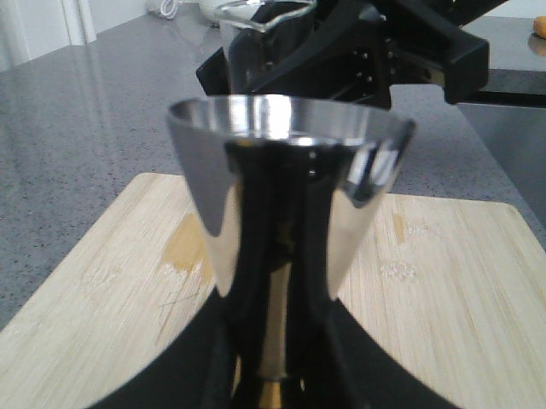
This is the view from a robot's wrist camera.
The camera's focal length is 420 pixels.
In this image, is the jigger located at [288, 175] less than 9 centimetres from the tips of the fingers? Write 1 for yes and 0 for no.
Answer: 1
